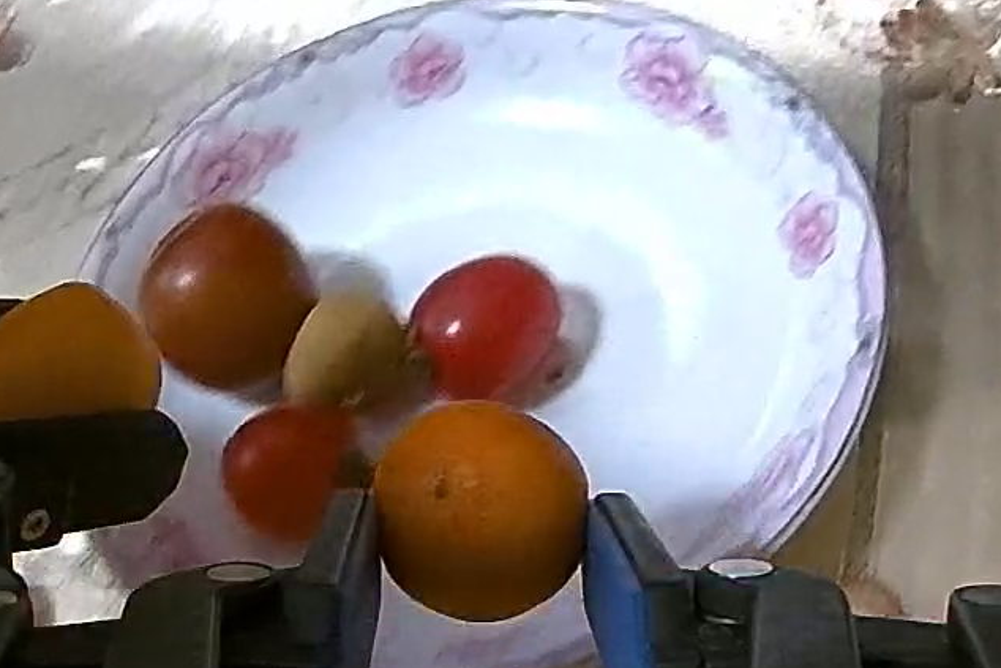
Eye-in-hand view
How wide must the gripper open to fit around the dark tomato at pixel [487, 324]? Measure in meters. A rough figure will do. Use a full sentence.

The width across the dark tomato at pixel [487, 324] works out to 0.03 m.

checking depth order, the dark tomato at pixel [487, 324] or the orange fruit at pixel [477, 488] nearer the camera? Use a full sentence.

Between the dark tomato at pixel [487, 324] and the orange fruit at pixel [477, 488], the one closer to the camera is the orange fruit.

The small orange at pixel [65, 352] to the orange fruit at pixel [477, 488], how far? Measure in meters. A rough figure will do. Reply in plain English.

Straight-line distance, the small orange at pixel [65, 352] to the orange fruit at pixel [477, 488]: 0.08 m.

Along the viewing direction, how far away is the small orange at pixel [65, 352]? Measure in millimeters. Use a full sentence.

The small orange at pixel [65, 352] has a depth from the camera of 181 mm.

